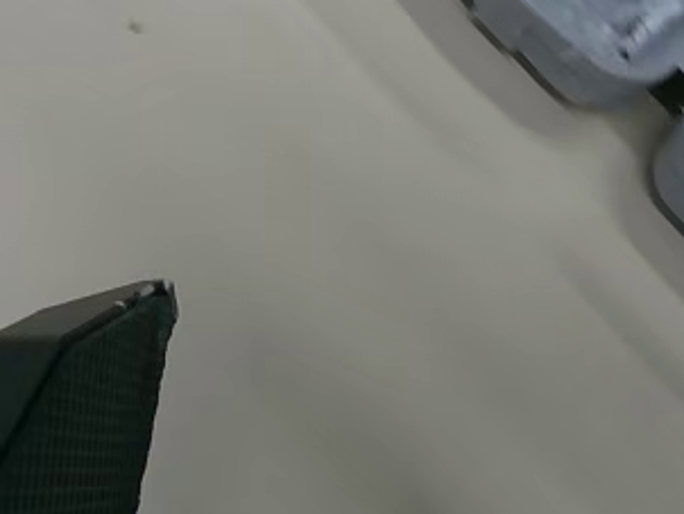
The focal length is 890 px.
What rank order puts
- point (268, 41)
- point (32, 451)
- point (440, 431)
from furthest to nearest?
point (268, 41) > point (440, 431) > point (32, 451)

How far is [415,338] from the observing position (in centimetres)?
16.6

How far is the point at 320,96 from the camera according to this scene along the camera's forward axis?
7.09 inches

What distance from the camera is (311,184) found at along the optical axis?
173mm

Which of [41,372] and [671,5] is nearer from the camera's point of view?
[41,372]

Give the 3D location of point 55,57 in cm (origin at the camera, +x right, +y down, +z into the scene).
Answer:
(-5.5, -3.8, 17.2)

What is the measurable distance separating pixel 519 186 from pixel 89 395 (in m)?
0.121

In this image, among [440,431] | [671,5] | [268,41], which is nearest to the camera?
[440,431]

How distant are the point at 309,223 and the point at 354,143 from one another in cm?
2.0

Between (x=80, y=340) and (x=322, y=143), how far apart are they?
102 mm

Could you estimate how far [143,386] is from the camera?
97 mm

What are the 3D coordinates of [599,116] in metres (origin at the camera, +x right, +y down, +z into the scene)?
(0.057, -0.031, 0.194)

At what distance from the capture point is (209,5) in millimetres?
183

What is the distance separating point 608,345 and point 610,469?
24mm

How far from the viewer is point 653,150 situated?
19.4cm

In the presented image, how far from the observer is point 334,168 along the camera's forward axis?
0.573 ft

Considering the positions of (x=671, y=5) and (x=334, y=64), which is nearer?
(x=334, y=64)

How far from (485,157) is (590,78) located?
27 mm

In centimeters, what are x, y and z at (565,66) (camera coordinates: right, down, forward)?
(4.7, -4.0, 18.3)

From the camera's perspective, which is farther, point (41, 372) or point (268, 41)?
point (268, 41)

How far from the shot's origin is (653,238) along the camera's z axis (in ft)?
0.610

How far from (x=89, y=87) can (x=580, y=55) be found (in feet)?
0.320

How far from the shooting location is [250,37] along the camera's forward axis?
0.182 m
